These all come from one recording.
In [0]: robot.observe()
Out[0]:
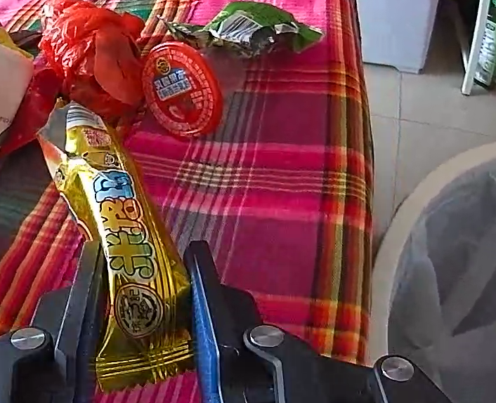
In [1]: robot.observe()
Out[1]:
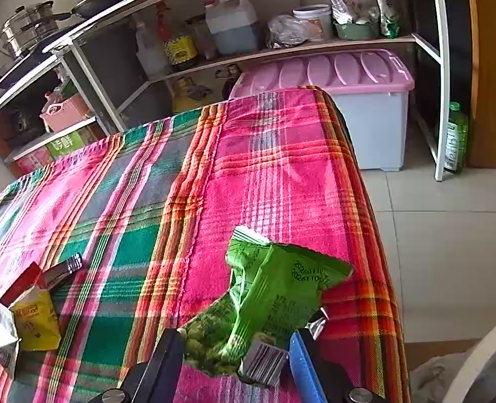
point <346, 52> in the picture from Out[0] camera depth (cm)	25
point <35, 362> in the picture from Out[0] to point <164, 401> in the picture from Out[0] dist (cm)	7
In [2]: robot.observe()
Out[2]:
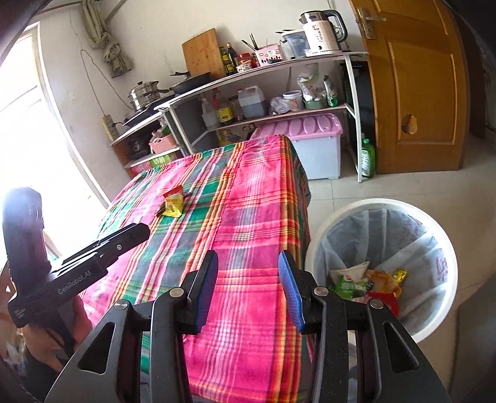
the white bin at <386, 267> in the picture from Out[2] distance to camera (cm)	30
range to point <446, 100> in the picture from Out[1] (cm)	69
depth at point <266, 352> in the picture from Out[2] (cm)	14
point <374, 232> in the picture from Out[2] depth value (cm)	30
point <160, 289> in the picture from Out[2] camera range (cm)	23
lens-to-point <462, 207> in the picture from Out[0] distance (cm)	26
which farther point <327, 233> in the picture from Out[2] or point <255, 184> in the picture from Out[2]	point <255, 184> in the picture from Out[2]
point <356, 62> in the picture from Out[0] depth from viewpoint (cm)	25
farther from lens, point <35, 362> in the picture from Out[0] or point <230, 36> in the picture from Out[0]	point <230, 36> in the picture from Out[0]
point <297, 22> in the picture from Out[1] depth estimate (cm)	89
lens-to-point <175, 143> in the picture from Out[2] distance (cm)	112
